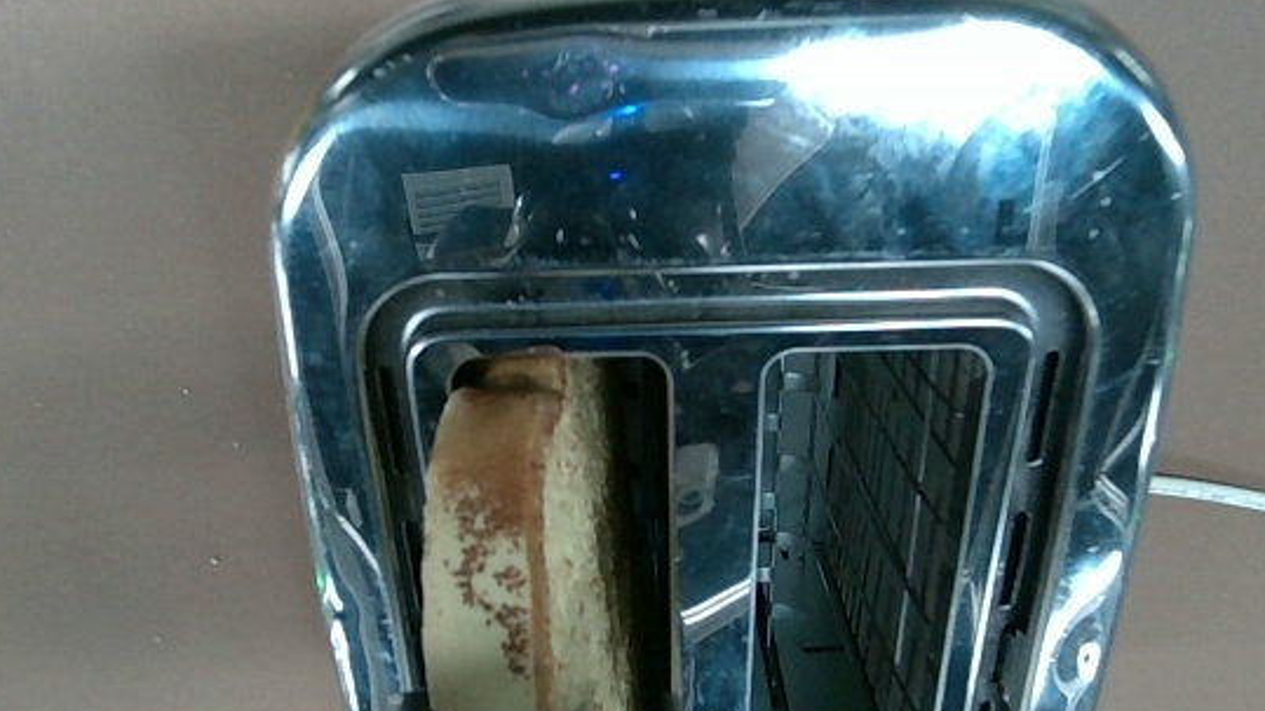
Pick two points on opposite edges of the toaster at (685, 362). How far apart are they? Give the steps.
Real span ≈ 14.8 cm
Edges: (274, 269), (1151, 468)
Apparent span = sqrt((1151 - 274)^2 + (468 - 269)^2) = 899 px
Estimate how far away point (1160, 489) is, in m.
0.35
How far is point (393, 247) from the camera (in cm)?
13.8
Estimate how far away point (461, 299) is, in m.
0.14
